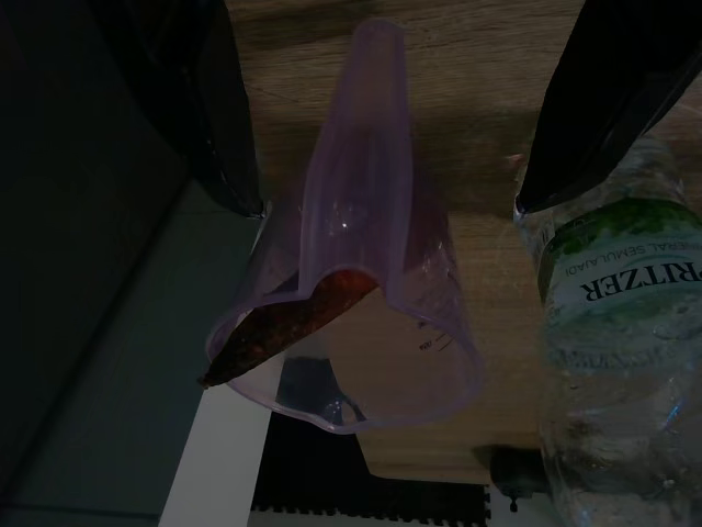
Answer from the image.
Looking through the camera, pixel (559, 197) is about 93 millimetres away.
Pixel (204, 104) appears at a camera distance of 69 millimetres.
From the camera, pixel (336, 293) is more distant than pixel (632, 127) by 102 millimetres.
